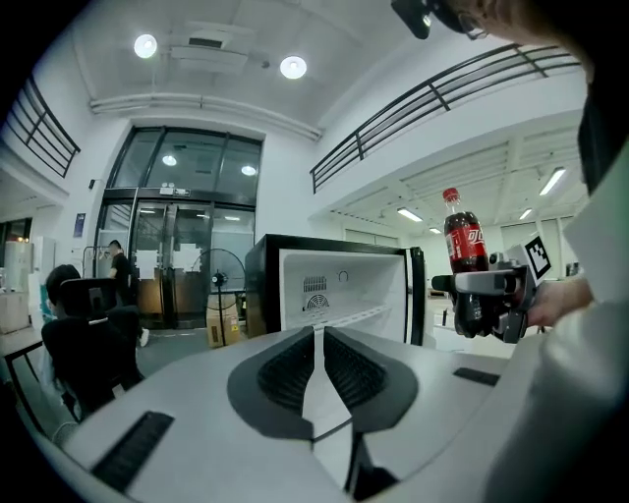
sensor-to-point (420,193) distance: 2.5 m
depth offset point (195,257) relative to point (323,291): 1.9 m
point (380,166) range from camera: 1.9 m
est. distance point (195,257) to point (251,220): 1.4 m
